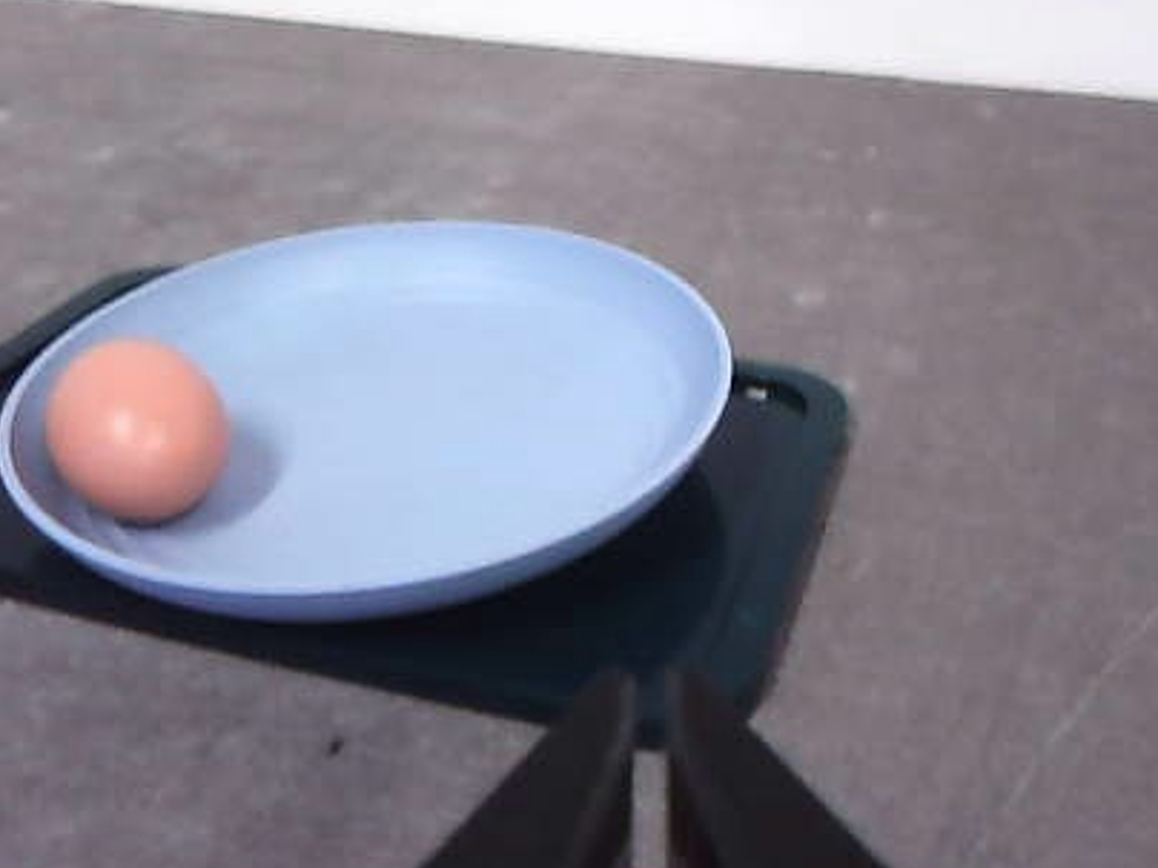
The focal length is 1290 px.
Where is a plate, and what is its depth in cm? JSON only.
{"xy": [462, 399], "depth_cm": 39.3}
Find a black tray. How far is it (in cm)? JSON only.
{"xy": [692, 591], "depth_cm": 32.8}
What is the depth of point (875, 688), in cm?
30.6
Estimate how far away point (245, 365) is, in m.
0.405
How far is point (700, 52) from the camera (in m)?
0.727
